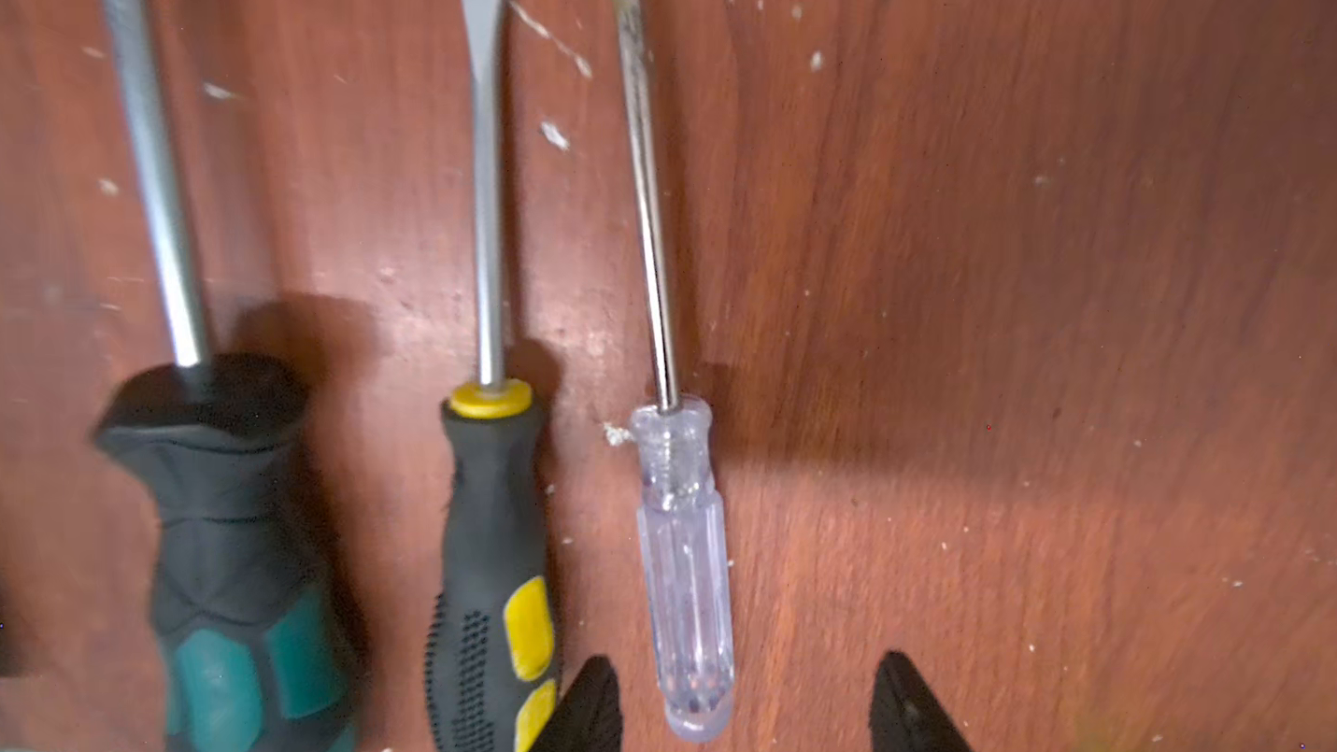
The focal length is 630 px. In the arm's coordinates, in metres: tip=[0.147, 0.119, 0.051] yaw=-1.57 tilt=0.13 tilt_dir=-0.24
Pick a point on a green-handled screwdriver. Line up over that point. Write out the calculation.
Green-handled screwdriver: at (199, 425)
Going straight down, the gripper lands at: (759, 525)
Gap right in the image ≈ -0.093 m
Gap up in the image ≈ 0.032 m
Image right, in the arm's axes = (cos(yaw), sin(yaw)) = (cos(-1.57), sin(-1.57)) = (0.001, -1.000)
Image up, in the arm's axes = (-sin(yaw), cos(yaw)) = (1.000, 0.001)
Move = gap right × image right + gap up × image up = -0.093 × (0.001, -1.000) + 0.032 × (1.000, 0.001) = (0.032, 0.093) m
New position = tip + move = (0.147, 0.119) + (0.032, 0.093) = (0.179, 0.212) m
Distance to move = √(0.032² + 0.093²) = 0.098 m
Lined up to begin with (within 0.02 m)? 0.098 ≥ 0.02, so no
